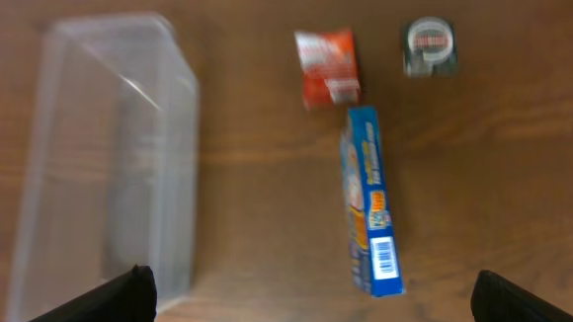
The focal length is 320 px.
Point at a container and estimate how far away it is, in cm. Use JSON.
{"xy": [109, 211], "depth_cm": 39.6}
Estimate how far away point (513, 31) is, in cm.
42.0
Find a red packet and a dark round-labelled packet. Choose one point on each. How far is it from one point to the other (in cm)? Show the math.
Red packet: pixel (326, 48), depth ≈ 39.0 cm
Dark round-labelled packet: pixel (429, 43), depth ≈ 39.3 cm
Offset in the image plane ≈ 12.7 cm
Depth offset = 39.3 - 39.0 = 0.3 cm
Distance = sqrt(offset in the image plane^2 + depth offset^2) = sqrt(12.7^2 + 0.3^2) = 12.7 cm
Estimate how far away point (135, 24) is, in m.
0.34
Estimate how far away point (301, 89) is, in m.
0.42
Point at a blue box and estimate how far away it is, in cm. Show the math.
Pixel: (378, 280)
Edge pixels: (351, 109), (381, 296)
Apparent size = sqrt((381 - 351)^2 + (296 - 109)^2) = 189 px
Actual size ≈ 16.7 cm
Depth = focal length * actual size / apparent size = 320 * 16.7 / 189 = 28.3 cm
